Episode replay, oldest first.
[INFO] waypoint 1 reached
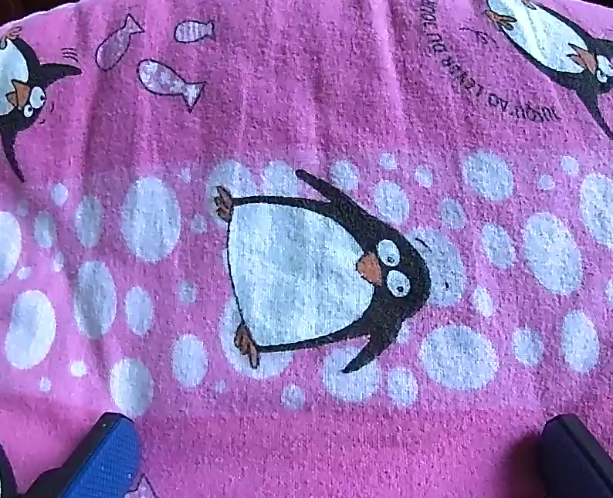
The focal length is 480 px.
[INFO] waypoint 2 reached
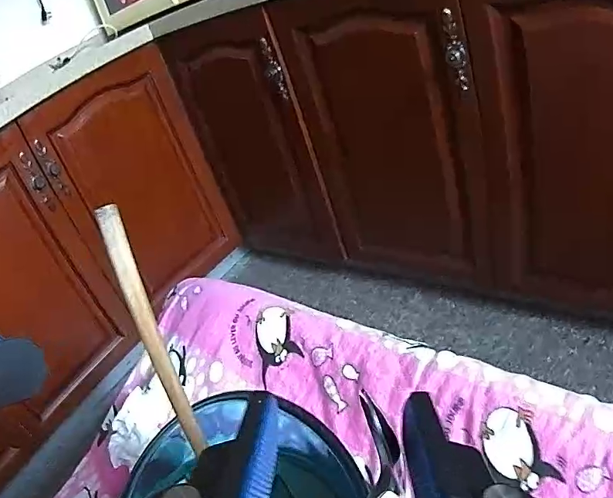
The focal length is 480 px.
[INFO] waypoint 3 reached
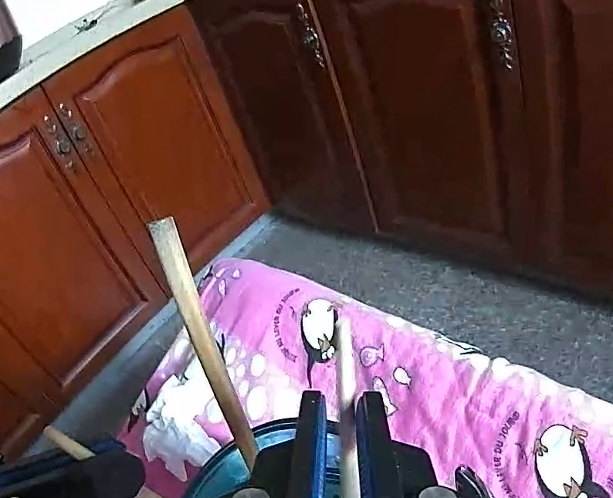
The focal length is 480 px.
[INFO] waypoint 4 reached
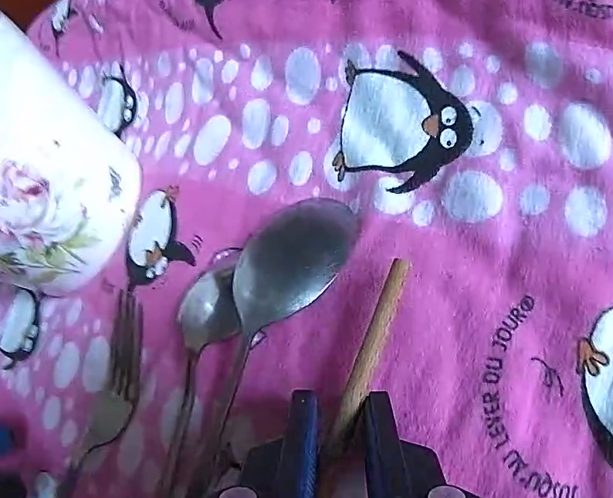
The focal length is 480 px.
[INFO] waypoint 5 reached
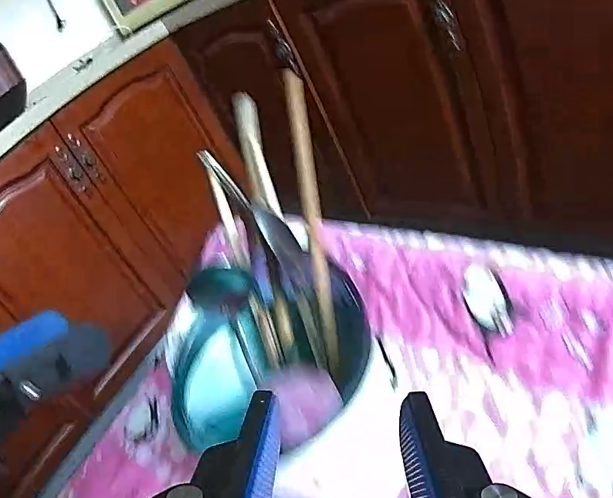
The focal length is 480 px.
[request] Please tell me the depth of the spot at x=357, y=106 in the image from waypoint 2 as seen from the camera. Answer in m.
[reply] Close to 0.921 meters.
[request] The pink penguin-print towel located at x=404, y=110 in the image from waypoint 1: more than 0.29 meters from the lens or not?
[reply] No
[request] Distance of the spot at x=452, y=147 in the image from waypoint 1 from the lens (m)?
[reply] Around 0.127 meters.
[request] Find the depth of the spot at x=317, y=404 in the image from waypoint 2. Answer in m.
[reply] It's about 0.311 meters away.
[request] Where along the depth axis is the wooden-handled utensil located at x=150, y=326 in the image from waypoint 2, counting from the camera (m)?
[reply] About 0.181 meters.
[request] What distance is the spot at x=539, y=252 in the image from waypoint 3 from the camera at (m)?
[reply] I'd say 0.913 meters.
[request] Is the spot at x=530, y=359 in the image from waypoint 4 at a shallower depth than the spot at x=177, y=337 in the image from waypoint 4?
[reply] Yes
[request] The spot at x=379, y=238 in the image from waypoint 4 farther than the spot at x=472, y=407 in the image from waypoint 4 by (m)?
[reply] Around 0.035 meters deeper.
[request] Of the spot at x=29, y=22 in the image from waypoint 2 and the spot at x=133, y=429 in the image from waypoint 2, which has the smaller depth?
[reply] The nearer one is the spot at x=133, y=429 in the image from waypoint 2.
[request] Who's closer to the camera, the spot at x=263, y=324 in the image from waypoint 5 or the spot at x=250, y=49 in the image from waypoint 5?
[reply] The spot at x=263, y=324 in the image from waypoint 5 is closer.
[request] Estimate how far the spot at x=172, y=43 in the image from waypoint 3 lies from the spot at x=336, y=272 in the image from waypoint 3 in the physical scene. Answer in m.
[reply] Around 0.732 meters, point to point.
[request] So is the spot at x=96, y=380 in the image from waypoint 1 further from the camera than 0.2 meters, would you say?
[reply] No
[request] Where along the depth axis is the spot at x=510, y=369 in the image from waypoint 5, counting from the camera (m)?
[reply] Somewhere near 0.282 meters.
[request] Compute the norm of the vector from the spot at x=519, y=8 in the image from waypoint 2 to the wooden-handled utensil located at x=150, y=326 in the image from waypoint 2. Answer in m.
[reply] I get 0.698 meters.
